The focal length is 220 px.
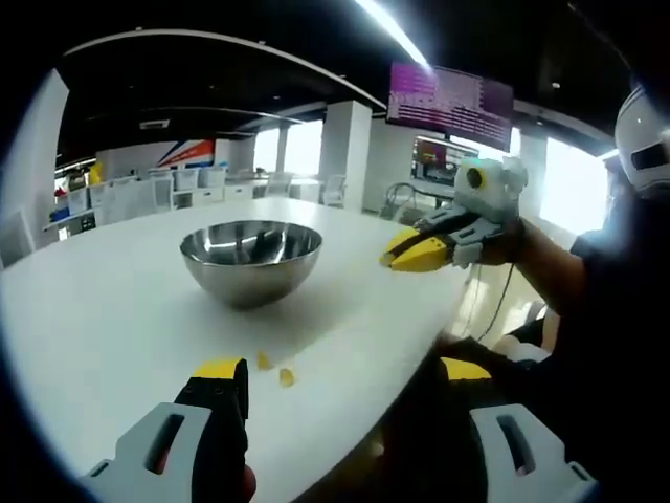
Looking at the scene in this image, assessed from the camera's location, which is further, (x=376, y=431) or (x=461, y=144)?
(x=461, y=144)

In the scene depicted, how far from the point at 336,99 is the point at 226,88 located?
228.1 centimetres

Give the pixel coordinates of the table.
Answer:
(94,325)

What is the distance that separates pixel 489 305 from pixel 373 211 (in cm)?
359.3

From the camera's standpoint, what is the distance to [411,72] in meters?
0.722

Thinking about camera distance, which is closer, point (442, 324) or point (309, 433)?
point (309, 433)

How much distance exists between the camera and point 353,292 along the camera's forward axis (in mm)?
349

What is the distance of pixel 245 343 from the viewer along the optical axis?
215 mm

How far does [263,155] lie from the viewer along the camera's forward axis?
5.575 metres

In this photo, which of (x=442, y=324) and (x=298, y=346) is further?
(x=442, y=324)

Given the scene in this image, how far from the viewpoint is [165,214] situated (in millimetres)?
772

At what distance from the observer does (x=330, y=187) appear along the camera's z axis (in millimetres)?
3524

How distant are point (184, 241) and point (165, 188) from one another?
6.999ft

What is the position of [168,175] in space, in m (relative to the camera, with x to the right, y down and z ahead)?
(-1.721, -0.793, 1.587)

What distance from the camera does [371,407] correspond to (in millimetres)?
159

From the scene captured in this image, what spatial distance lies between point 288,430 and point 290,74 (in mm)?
4208

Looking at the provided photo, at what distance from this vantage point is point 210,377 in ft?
0.246

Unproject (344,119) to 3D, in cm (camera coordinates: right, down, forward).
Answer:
(6.6, -275.9, 391.7)
